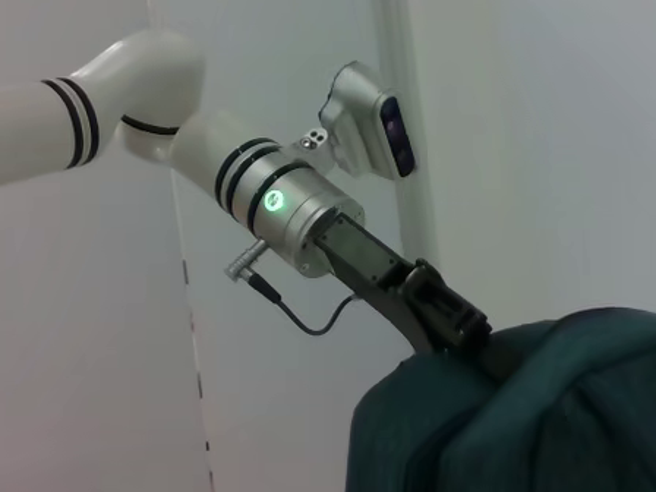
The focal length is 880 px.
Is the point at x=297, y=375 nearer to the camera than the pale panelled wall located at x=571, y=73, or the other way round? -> the pale panelled wall located at x=571, y=73
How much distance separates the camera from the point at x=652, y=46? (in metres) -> Depth: 0.794 metres.
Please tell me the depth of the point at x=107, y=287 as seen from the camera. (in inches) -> Estimated at 58.3 inches.
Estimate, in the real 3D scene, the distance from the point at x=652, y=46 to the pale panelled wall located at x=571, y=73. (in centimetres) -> 14.6 centimetres
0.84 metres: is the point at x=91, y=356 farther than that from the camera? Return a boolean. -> True
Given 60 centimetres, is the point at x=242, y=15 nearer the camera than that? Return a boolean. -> False
